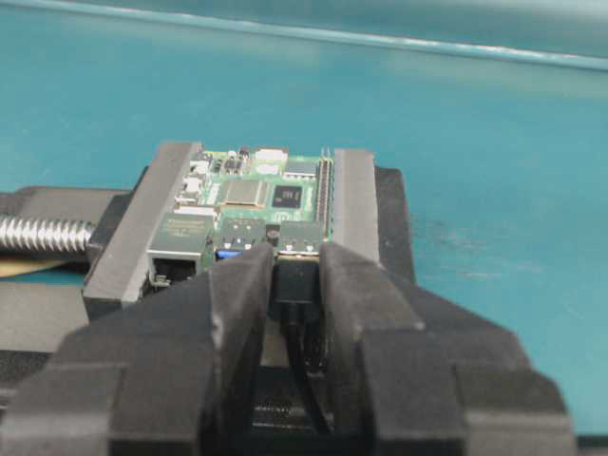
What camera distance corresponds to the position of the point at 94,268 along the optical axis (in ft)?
0.64

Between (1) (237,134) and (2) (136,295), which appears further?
(1) (237,134)

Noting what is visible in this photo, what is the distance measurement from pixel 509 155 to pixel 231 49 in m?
0.26

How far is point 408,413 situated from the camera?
6.9 centimetres

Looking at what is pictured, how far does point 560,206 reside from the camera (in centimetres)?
33.5

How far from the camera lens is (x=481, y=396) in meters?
0.07

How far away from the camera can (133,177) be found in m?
0.35

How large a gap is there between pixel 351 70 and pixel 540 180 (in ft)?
0.64

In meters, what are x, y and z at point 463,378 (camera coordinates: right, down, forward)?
(0.020, 0.017, 0.074)

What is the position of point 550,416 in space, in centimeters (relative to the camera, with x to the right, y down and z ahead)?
(2.7, 2.0, 6.7)

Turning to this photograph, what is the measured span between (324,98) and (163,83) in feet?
0.39

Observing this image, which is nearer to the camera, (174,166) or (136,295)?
(136,295)

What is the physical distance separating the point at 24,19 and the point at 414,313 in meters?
0.59

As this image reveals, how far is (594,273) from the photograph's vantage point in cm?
28.8

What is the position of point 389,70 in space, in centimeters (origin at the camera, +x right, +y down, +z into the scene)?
(7.1, -13.2, 49.5)

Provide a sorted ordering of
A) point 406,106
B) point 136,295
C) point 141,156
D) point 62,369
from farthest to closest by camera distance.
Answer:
1. point 406,106
2. point 141,156
3. point 136,295
4. point 62,369

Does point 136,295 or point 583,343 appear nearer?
point 136,295

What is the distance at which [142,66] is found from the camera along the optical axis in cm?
48.6

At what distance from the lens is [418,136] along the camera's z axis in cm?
39.9

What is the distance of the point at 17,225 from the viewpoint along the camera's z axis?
9.05 inches

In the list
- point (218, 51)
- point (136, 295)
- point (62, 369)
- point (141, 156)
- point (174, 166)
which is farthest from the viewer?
point (218, 51)

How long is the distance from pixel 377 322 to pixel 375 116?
0.35 m

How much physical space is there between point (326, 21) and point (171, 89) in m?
0.17
